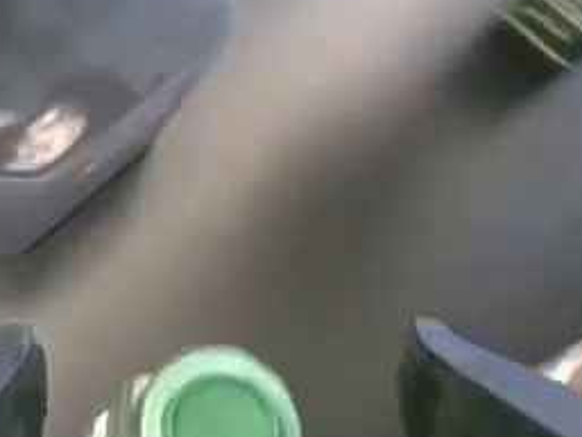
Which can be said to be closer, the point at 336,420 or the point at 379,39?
the point at 336,420

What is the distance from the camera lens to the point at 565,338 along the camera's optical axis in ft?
1.374

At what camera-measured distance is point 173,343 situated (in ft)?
1.044

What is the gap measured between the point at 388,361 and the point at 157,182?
14.0cm

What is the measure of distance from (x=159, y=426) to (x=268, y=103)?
24.6 cm

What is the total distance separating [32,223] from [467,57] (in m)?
0.315

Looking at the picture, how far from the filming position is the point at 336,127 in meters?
0.417

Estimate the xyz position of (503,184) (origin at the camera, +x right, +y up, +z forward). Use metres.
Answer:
(0.119, 0.019, 0.452)

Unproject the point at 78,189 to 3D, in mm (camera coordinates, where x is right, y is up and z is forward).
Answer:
(-87, 12, 289)

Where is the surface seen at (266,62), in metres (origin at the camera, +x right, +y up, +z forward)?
(-0.016, 0.087, 0.417)

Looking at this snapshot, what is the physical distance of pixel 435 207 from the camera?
0.422 meters

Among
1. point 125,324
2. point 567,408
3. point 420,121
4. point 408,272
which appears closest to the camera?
point 567,408

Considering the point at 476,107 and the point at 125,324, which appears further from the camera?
the point at 476,107

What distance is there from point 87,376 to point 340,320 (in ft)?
0.419

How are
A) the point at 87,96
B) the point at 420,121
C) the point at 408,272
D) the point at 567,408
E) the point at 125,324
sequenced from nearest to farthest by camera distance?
the point at 567,408
the point at 125,324
the point at 87,96
the point at 408,272
the point at 420,121

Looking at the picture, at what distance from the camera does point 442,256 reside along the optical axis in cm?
40.8

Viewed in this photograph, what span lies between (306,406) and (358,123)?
16.7 cm

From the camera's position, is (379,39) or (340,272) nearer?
(340,272)

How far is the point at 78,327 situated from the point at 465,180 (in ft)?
0.794

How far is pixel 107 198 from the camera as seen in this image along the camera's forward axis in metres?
0.335

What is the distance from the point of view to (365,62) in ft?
1.476

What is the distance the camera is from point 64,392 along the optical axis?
0.286m

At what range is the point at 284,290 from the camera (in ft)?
1.166
